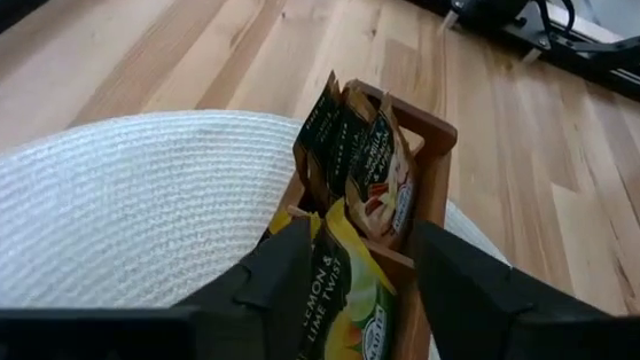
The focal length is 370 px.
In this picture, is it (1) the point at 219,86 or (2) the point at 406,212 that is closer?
(2) the point at 406,212

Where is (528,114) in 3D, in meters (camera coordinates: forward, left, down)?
(0.357, -0.207, -0.066)

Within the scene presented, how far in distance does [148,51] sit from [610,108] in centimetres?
48.4

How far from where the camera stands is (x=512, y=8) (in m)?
0.40

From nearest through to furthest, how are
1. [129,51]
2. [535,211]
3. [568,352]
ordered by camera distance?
[568,352] → [129,51] → [535,211]

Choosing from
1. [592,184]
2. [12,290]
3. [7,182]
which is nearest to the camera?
[12,290]

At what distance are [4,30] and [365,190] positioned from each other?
24.7 centimetres

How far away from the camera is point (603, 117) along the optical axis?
15.60 inches

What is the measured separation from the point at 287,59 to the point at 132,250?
0.19 metres

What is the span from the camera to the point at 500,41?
420 mm

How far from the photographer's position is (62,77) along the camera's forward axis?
230 mm

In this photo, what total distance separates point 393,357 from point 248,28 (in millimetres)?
268

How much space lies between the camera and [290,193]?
165 millimetres

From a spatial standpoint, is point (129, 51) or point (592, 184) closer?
point (129, 51)

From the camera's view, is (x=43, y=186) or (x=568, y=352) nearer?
(x=568, y=352)

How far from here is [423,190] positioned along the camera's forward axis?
205 mm

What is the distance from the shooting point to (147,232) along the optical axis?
19.1 cm

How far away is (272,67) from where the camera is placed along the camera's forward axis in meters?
0.29

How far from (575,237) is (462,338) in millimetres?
265

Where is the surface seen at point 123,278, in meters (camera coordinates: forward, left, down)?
(0.177, 0.091, 0.045)

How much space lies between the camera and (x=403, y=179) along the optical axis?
7.76 inches

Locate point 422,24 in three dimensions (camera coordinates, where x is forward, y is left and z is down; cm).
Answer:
(39.5, -11.2, -16.9)

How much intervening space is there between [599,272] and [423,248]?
254 mm
